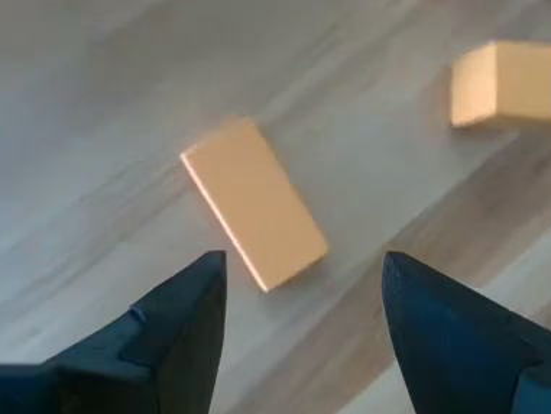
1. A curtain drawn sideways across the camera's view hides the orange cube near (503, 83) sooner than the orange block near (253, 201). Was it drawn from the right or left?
Right
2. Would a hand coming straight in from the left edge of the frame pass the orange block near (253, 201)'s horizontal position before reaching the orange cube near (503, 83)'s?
Yes
